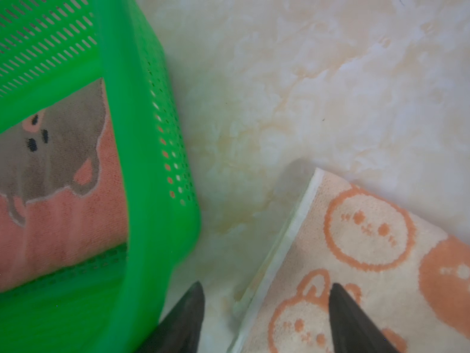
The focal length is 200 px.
### Between saying the cloth at (57, 218) is on the photo's right and saying it is on the photo's left, which is accurate, the second or the first?
the second

### Which side edge of the frame is the green basket at (81, 30) closest to: left or right?
left

